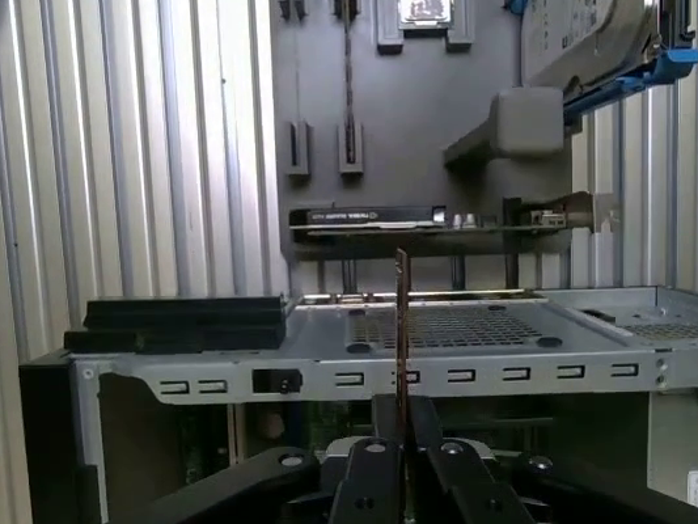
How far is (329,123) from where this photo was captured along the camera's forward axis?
0.357 metres

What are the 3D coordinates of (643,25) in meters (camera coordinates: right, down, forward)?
(0.126, -0.101, 0.217)

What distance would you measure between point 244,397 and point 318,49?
24.9 centimetres

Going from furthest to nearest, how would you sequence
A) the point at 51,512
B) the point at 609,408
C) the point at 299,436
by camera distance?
the point at 299,436, the point at 609,408, the point at 51,512

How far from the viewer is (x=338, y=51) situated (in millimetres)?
353

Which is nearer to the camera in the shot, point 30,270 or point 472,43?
point 472,43

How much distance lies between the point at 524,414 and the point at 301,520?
0.150m

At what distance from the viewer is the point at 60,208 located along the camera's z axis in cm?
37.1

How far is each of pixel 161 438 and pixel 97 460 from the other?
12.8 centimetres

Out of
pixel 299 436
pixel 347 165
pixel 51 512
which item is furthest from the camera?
pixel 299 436

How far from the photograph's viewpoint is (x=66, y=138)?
36.5cm

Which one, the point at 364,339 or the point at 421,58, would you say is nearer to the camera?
the point at 364,339

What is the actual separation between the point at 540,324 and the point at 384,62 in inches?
8.12

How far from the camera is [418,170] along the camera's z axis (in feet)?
1.177

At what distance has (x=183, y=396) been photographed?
0.669 feet

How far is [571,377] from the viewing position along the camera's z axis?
20.3 cm

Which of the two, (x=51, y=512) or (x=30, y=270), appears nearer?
(x=51, y=512)

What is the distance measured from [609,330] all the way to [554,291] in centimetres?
13.2

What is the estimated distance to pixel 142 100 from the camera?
0.364 meters

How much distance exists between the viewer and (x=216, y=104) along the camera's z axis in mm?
363

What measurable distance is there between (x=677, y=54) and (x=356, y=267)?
228mm

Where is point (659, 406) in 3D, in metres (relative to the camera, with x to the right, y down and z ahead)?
(0.136, 0.063, 0.219)

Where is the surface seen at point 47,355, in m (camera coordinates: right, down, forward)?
(-0.126, 0.039, 0.218)
